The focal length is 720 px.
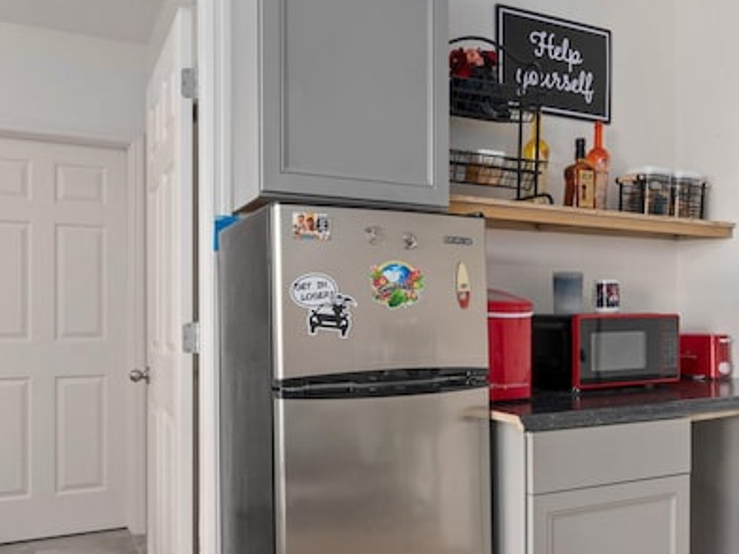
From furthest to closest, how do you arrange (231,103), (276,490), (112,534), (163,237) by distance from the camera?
(112,534)
(163,237)
(231,103)
(276,490)

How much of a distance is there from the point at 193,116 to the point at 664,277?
1.82 metres

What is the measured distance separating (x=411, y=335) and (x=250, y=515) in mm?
606

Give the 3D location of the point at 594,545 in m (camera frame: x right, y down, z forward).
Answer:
(0.57, 0.68, 1.74)

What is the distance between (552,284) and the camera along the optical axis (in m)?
2.49

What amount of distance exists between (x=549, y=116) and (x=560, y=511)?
1.44 metres

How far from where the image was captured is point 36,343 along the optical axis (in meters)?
3.90

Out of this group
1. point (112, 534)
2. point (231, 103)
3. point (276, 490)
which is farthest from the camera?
point (112, 534)

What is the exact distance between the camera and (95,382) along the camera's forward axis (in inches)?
158

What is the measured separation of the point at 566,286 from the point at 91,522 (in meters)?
2.98

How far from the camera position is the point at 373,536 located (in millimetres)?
1622

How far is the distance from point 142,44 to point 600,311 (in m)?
2.92

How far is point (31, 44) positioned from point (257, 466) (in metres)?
3.02

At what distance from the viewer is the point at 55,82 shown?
387 cm

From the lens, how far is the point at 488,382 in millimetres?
1805

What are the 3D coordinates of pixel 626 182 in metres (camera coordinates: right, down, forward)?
(0.91, -0.33, 2.51)

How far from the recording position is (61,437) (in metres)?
3.93

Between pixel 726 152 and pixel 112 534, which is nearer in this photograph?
pixel 726 152

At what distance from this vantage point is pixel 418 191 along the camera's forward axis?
184 cm

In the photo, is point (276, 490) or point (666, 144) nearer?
point (276, 490)

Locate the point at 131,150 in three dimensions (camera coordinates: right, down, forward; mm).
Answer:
(-1282, -679, 4046)

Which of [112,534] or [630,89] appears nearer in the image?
[630,89]

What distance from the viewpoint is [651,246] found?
274 cm
